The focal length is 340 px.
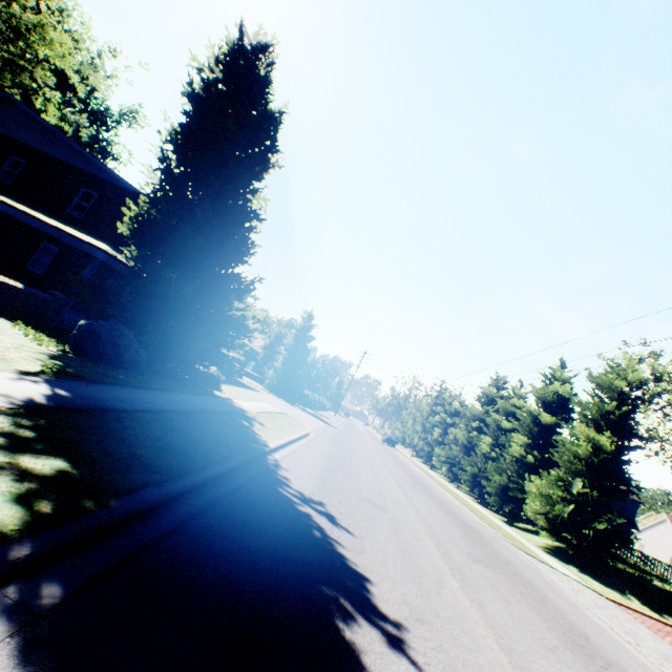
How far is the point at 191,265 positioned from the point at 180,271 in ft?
1.82

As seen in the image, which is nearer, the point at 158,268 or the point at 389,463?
the point at 158,268

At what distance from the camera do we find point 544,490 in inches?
698

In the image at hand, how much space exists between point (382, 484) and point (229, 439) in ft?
23.4

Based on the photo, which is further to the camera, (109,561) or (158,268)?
(158,268)

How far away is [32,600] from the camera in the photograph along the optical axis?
1.98m

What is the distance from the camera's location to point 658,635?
10094mm

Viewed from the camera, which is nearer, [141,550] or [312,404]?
[141,550]

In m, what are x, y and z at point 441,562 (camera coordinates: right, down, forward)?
(2.07, 4.44, 6.59)

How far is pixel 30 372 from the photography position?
5.34 m

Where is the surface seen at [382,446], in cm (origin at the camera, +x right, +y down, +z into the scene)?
(542, 1286, 3900)

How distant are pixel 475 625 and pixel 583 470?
16.0 m

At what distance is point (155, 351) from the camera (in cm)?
1108

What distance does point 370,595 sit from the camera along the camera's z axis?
13.0 ft

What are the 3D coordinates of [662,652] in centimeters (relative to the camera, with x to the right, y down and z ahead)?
(766, 744, 790)

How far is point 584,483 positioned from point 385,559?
52.9 feet

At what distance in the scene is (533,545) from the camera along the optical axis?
16.2 metres

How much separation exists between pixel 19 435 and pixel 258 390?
86.7 feet

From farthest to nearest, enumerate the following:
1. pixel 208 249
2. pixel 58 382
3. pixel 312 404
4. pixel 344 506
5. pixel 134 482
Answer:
1. pixel 312 404
2. pixel 208 249
3. pixel 344 506
4. pixel 58 382
5. pixel 134 482

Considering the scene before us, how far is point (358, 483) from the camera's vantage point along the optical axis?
10.3 metres

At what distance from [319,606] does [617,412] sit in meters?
19.6

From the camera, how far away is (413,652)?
3281 mm

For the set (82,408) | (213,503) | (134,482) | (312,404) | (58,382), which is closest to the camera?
(134,482)
